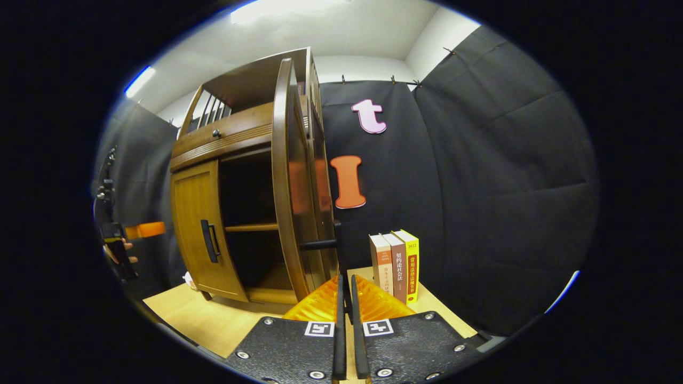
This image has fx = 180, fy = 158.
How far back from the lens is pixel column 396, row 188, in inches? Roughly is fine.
About 38 in
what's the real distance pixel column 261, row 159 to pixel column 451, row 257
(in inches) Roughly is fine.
About 45 in
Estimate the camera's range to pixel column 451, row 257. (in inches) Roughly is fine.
About 33 in
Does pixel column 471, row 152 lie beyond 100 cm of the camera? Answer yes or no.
No
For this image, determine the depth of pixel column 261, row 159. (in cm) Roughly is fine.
About 48 cm
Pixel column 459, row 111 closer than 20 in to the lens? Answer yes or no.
No
